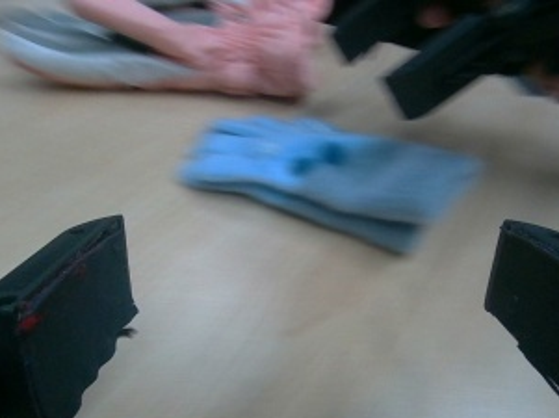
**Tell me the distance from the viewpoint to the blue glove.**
19.2 cm

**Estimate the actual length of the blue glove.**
13.2 cm

